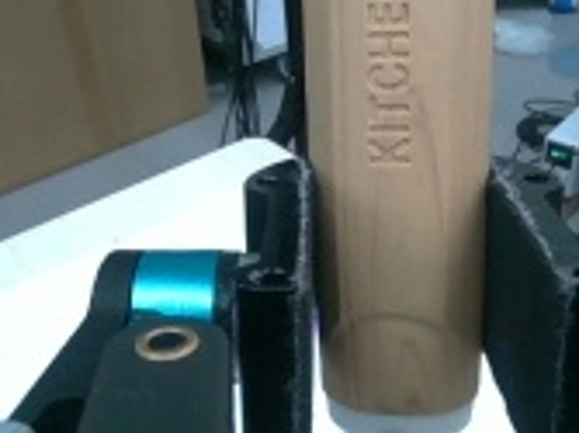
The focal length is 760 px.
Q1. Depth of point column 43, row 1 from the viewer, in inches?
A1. 73.3

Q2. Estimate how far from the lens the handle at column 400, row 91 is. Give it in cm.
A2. 9.3

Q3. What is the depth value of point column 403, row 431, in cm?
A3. 9.8

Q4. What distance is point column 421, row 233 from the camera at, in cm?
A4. 9.5

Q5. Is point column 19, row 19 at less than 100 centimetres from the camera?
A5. no

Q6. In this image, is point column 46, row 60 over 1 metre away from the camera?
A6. yes

